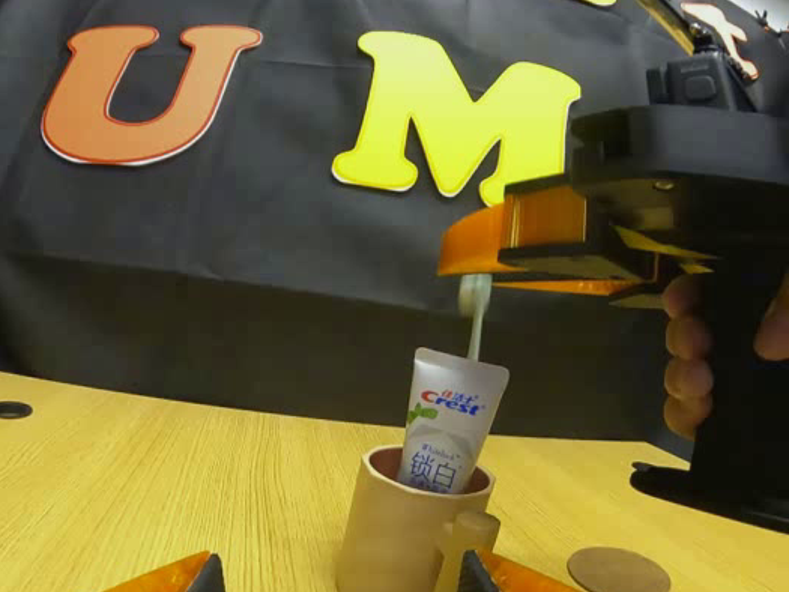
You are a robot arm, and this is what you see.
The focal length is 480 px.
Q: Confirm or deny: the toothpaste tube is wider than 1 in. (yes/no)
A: Yes
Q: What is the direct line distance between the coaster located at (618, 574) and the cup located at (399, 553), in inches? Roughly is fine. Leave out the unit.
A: 8
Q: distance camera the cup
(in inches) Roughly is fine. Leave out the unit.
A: 9
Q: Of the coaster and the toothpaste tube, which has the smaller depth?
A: toothpaste tube
